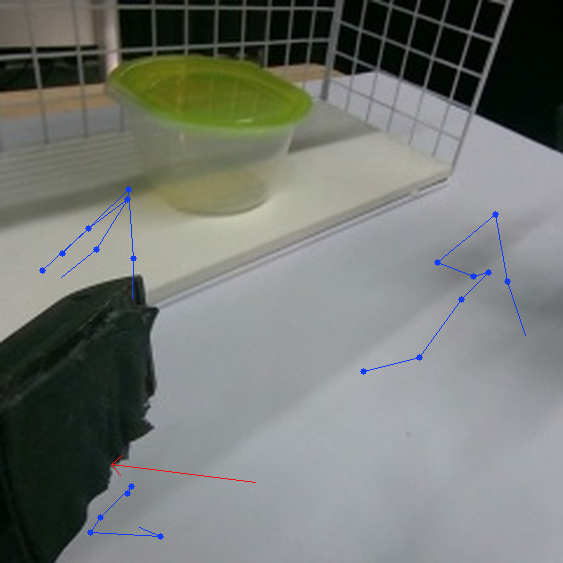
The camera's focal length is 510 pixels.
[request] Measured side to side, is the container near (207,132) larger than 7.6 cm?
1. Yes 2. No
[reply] 1.
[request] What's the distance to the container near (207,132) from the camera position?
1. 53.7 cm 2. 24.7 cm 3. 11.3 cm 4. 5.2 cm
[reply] 2.
